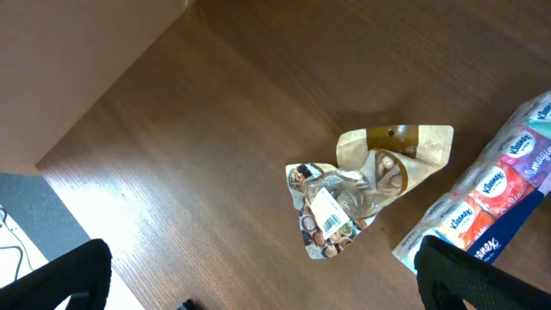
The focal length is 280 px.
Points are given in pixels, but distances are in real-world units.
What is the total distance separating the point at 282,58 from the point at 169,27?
21.6 cm

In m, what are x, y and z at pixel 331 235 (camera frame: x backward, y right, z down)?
(-0.323, 0.065, 0.092)

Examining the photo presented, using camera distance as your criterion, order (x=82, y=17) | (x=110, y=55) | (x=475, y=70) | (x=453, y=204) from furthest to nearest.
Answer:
(x=110, y=55)
(x=475, y=70)
(x=82, y=17)
(x=453, y=204)

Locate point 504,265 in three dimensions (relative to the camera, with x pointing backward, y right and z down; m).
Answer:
(-0.350, 0.289, 0.139)

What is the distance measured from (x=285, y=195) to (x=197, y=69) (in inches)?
10.02

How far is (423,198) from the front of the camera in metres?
0.38

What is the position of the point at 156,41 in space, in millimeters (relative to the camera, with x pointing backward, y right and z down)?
(-487, -210, -200)

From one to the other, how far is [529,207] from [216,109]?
0.42 metres

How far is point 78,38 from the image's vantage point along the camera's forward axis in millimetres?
390

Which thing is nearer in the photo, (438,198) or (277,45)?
(438,198)

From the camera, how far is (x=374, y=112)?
41.0 centimetres

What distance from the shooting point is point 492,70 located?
0.40 m

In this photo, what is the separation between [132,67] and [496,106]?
574 mm

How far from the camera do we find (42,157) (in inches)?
18.82

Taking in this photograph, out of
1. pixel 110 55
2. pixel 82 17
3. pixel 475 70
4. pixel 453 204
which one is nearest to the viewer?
pixel 453 204

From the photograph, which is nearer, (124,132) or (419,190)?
(419,190)

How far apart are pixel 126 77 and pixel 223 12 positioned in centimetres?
20.3

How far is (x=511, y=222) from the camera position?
1.005 feet

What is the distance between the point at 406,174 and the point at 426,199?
0.08m

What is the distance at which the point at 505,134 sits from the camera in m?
0.35

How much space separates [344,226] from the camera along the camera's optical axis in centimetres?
32.2

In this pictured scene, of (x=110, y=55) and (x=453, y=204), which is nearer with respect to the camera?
(x=453, y=204)

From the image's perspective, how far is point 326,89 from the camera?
426mm
